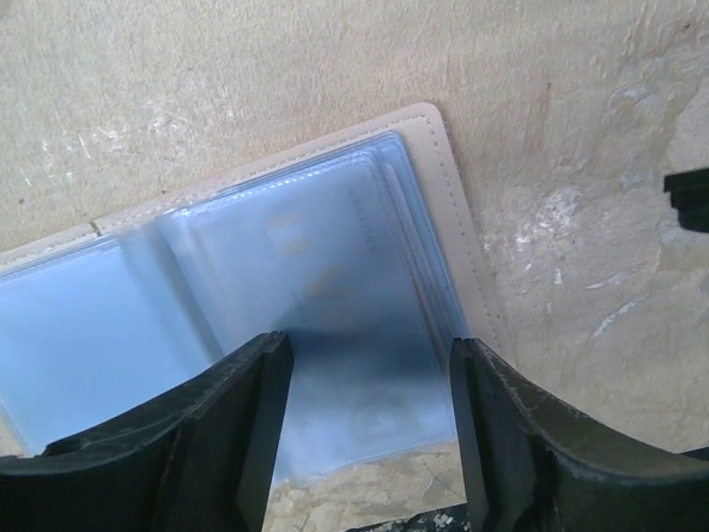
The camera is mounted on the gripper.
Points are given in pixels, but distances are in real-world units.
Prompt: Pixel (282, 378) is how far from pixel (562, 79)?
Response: About 11.3 cm, straight-line.

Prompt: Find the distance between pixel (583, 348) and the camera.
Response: 16.4 cm or so.

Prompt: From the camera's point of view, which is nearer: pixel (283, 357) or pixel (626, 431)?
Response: Looks like pixel (283, 357).

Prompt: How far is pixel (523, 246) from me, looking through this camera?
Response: 15.3 cm, roughly.

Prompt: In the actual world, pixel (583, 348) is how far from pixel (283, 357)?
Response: That's roughly 9.7 cm.

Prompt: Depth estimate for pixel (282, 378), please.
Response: 14.6 cm, roughly.

